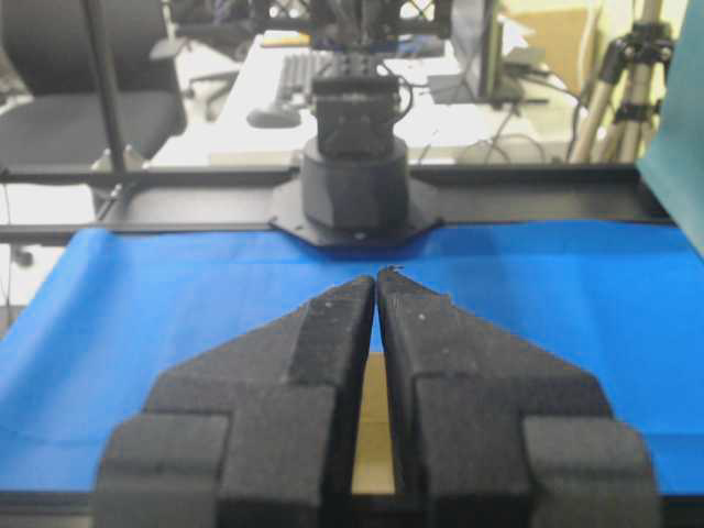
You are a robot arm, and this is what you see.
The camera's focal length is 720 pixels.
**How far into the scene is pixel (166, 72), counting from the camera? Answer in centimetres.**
roughly 209.6 centimetres

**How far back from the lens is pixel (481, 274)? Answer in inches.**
roughly 25.6 inches

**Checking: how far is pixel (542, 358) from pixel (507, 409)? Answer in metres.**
roughly 0.021 metres

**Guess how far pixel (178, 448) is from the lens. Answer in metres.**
roughly 0.080 metres

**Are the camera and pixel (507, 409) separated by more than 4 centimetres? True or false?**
true

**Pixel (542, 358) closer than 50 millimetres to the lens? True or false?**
false

